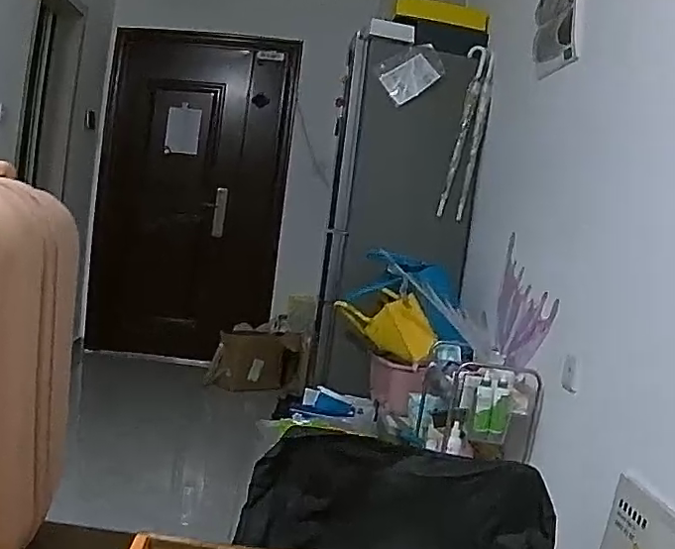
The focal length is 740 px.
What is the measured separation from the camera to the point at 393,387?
103.45 inches

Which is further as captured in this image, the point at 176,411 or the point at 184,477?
the point at 176,411

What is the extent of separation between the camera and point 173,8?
4518 mm

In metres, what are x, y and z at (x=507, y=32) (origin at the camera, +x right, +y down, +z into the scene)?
(0.666, -0.960, 2.740)

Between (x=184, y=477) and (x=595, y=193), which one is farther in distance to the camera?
(x=184, y=477)

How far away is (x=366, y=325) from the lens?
270.9 cm

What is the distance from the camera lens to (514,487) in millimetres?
1130

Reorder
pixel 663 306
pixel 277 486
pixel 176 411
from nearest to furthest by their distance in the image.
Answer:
pixel 277 486
pixel 663 306
pixel 176 411

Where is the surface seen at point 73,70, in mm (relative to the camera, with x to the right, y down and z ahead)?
(-1411, -1181, 3842)

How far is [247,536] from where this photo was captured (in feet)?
3.482

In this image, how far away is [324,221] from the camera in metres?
4.771

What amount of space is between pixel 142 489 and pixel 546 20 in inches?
83.77

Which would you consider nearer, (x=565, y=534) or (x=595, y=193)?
(x=565, y=534)

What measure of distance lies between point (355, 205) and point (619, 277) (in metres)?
1.482

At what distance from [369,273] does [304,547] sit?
6.150 feet

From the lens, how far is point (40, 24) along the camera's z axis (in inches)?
133.32

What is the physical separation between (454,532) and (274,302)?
3709mm

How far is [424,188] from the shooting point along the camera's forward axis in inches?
117.99

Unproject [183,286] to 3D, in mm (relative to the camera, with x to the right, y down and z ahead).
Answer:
(-982, 68, 4716)

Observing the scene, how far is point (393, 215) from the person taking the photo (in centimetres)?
299.1

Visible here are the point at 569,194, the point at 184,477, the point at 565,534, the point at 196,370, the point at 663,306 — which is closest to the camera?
the point at 663,306

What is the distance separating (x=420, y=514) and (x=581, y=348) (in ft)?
2.687

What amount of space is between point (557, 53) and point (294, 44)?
2.756 m
